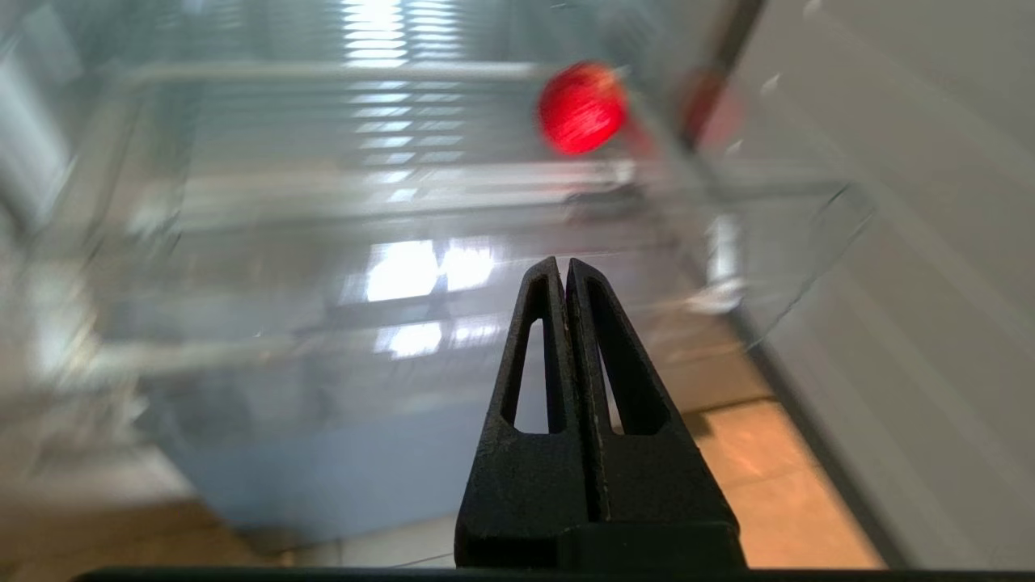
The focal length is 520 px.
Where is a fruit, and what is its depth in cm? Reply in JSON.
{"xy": [583, 107], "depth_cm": 44.9}
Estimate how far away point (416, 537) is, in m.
1.068
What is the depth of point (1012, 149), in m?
0.239
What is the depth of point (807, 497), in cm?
127.8
